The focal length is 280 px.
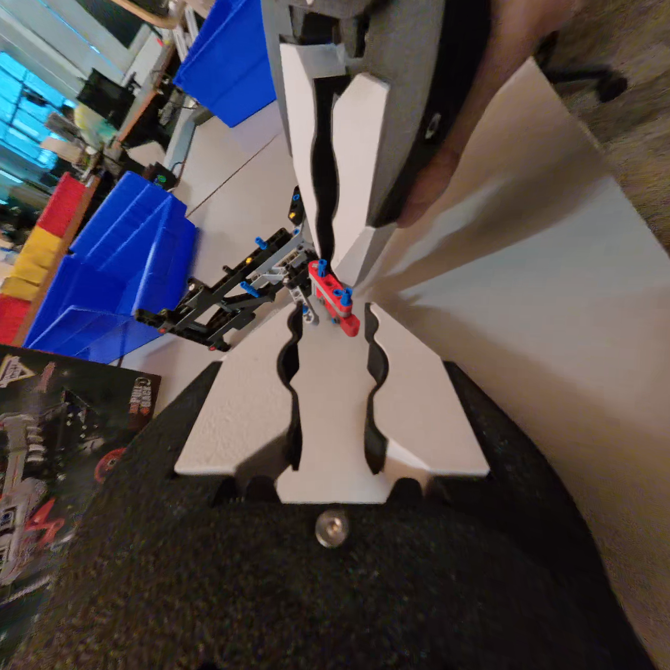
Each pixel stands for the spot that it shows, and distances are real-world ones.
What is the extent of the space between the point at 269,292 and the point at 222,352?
108 mm

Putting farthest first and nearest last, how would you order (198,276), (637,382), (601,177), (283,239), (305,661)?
(198,276)
(283,239)
(601,177)
(637,382)
(305,661)

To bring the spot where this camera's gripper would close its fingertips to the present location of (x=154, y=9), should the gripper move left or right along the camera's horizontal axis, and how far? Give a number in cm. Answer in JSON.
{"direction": "left", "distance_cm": 41.2}

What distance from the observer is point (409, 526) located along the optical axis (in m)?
0.050

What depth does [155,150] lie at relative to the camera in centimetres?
265.5

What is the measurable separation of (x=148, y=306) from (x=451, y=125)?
370mm

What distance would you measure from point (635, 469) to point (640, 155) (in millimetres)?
1112

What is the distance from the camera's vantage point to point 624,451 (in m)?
0.101

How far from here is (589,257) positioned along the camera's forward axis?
12.6cm

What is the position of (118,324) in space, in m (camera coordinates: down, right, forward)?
(-0.013, -0.262, 0.340)

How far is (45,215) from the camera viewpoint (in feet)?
4.872

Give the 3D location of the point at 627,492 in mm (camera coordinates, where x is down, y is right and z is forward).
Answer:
(54, 101, 97)

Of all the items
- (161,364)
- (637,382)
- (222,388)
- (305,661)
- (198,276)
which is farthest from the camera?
(198,276)

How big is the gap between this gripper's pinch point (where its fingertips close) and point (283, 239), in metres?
0.082

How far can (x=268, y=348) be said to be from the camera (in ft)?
0.331

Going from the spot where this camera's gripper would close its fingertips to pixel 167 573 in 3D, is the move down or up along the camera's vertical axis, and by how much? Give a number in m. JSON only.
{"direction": "down", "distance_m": 0.052}

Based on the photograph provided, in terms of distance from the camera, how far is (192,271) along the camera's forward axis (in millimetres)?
403

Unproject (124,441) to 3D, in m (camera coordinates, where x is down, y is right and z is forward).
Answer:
(0.112, -0.222, 0.296)

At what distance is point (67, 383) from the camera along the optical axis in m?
0.273

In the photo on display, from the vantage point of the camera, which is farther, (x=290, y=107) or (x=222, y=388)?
(x=290, y=107)

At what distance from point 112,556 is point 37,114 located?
7.990m

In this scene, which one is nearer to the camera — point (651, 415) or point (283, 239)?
point (651, 415)

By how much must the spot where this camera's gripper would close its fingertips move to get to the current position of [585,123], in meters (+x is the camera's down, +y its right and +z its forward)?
(-0.641, 0.776, 0.718)

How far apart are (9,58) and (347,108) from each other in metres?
8.333

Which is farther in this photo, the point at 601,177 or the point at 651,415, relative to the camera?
the point at 601,177

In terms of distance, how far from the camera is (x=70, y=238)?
1.480 meters

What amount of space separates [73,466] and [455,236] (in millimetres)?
373
